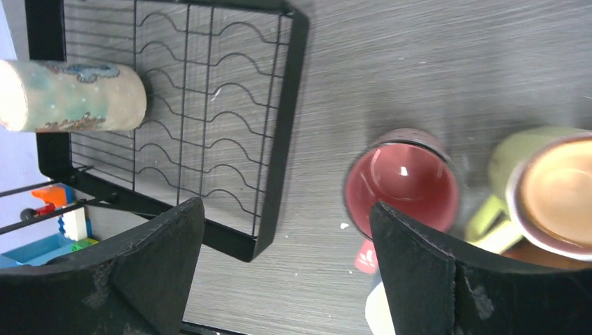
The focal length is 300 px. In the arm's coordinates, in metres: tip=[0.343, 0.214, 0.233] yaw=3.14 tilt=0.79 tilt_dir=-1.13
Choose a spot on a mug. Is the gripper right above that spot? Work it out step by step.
Mug: at (529, 146)
Where the gripper would land: (364, 156)
Error right in the picture ≈ 0.130 m
Error up in the picture ≈ 0.024 m
Picture right, in the arm's axes = (cos(yaw), sin(yaw)) = (cos(3.14), sin(3.14)) = (-1.000, 0.002)
Picture up, in the arm's axes = (-sin(yaw), cos(yaw)) = (-0.002, -1.000)
Move = error right * picture right + error up * picture up = 0.130 * (-1.000, 0.002) + 0.024 * (-0.002, -1.000) = (-0.130, -0.024) m
Target = tip + move = (0.343, 0.214) + (-0.130, -0.024) = (0.213, 0.190) m
Distance to move = sqrt((-0.130)^2 + (-0.024)^2) = 0.132 m
Lined up (within 0.02 m)? 0.132 >= 0.02, so no
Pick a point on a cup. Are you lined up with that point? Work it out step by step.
Cup: at (62, 97)
Where the gripper would land: (364, 156)
Error right in the picture ≈ -0.305 m
Error up in the picture ≈ 0.067 m
Picture right, in the arm's axes = (cos(yaw), sin(yaw)) = (cos(3.14), sin(3.14)) = (-1.000, 0.002)
Picture up, in the arm's axes = (-sin(yaw), cos(yaw)) = (-0.002, -1.000)
Move = error right * picture right + error up * picture up = -0.305 * (-1.000, 0.002) + 0.067 * (-0.002, -1.000) = (0.305, -0.068) m
Target = tip + move = (0.343, 0.214) + (0.305, -0.068) = (0.648, 0.146) m
Distance to move = sqrt(0.305^2 + (-0.068)^2) = 0.312 m
Lined up (within 0.02 m)? 0.312 >= 0.02, so no
